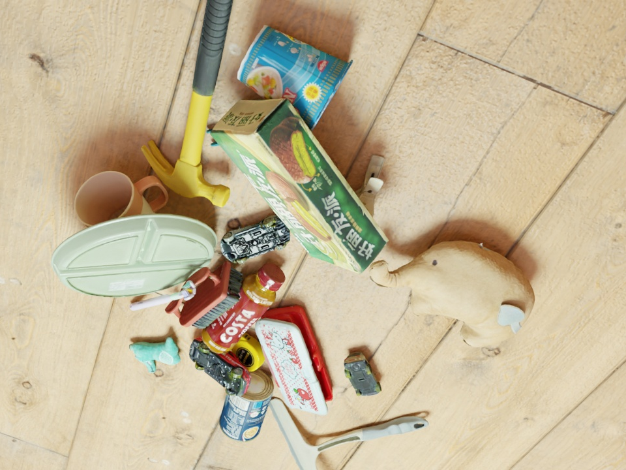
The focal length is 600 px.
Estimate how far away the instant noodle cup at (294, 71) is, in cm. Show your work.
Endpoints: (250, 45), (334, 94)
Physical size ≈ 11.4 cm
Size in pixels = sqrt((334 - 250)^2 + (94 - 45)^2) = 97 px
Depth = focal length * physical size / size in pixels = 600 * 11.4 / 97 = 70.5 cm
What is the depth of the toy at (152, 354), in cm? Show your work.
Endpoints: (135, 357), (178, 349)
Physical size ≈ 7.6 cm
Size in pixels = sqrt((178 - 135)^2 + (357 - 349)^2) = 44 px
Depth = focal length * physical size / size in pixels = 600 * 7.6 / 44 = 103.6 cm
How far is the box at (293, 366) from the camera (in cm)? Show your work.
Endpoints: (275, 308), (317, 415)
Physical size ≈ 18.5 cm
Size in pixels = sqrt((317 - 275)^2 + (415 - 308)^2) = 115 px
Depth = focal length * physical size / size in pixels = 600 * 18.5 / 115 = 96.5 cm
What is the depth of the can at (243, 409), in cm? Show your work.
Endpoints: (259, 369), (236, 440)
Physical size ≈ 12.7 cm
Size in pixels = sqrt((259 - 236)^2 + (440 - 369)^2) = 75 px
Depth = focal length * physical size / size in pixels = 600 * 12.7 / 75 = 101.6 cm
